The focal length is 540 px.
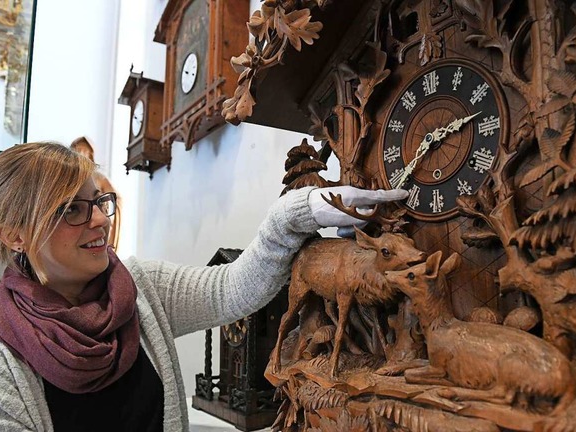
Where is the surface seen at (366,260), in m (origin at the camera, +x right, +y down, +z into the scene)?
(0.11, 0.06, 0.74)

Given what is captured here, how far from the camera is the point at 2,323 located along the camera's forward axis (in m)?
0.84

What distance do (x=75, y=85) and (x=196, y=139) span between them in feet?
4.14

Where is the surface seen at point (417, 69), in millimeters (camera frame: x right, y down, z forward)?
(192, -218, 810)

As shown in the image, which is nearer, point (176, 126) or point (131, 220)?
point (176, 126)

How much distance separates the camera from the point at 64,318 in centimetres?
86

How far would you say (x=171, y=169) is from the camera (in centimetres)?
255

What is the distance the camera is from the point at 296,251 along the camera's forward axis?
0.89m

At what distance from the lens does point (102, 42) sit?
3.20 metres

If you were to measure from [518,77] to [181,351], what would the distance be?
1.95 m

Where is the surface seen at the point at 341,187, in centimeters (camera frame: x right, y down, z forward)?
(8, -4, 81)

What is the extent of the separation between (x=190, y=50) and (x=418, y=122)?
5.16 ft

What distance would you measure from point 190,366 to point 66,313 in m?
1.43

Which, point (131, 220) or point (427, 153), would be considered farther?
point (131, 220)

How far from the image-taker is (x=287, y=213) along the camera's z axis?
0.84 metres

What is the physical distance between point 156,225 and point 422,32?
2.08m

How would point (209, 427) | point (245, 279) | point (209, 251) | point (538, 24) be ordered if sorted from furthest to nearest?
1. point (209, 251)
2. point (209, 427)
3. point (245, 279)
4. point (538, 24)

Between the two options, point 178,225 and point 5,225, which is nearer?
point 5,225

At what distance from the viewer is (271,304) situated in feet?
4.78

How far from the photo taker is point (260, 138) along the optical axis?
1.80 m

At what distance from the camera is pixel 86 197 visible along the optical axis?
890mm

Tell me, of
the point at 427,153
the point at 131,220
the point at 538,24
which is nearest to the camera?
the point at 538,24

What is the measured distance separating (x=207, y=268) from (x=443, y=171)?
0.53m
